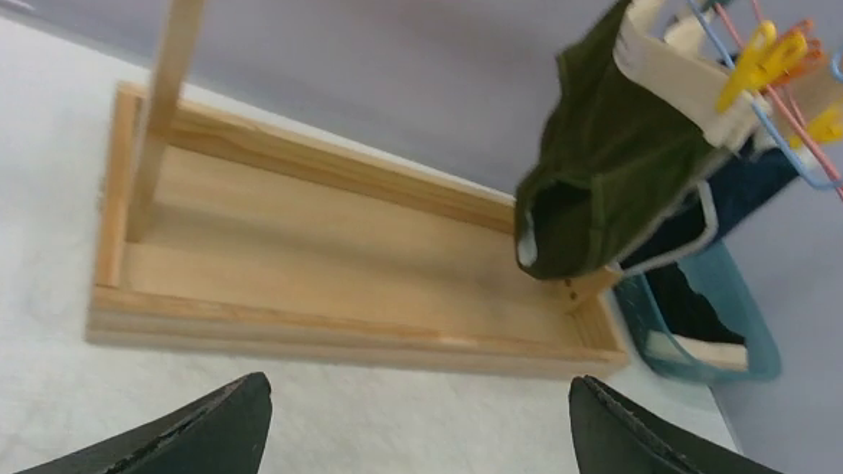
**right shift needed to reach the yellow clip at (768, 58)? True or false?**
True

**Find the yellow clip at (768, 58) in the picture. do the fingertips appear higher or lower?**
Lower

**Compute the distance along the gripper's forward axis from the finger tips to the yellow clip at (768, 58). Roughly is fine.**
10 in

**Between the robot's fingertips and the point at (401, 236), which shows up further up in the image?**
The point at (401, 236)

